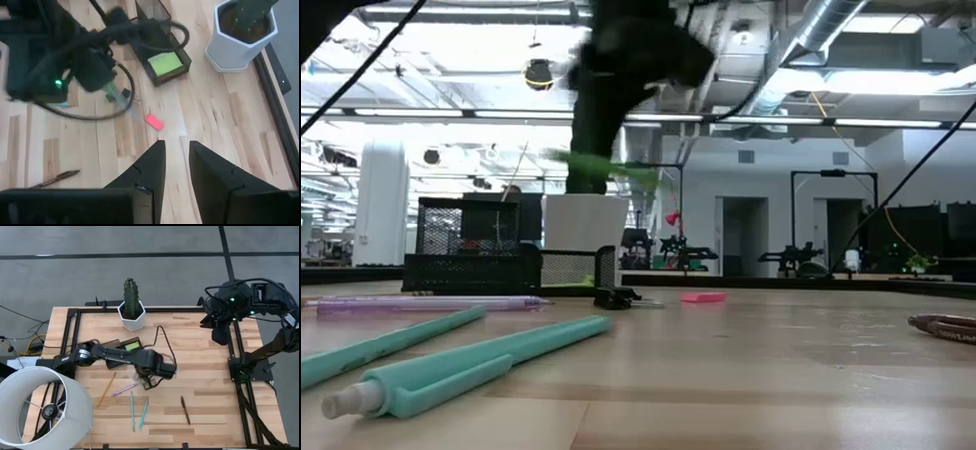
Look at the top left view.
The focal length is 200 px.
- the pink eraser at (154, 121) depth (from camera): 50.7 cm
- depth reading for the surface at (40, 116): 52.7 cm
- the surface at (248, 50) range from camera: 42.4 cm
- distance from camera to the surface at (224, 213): 6.2 cm
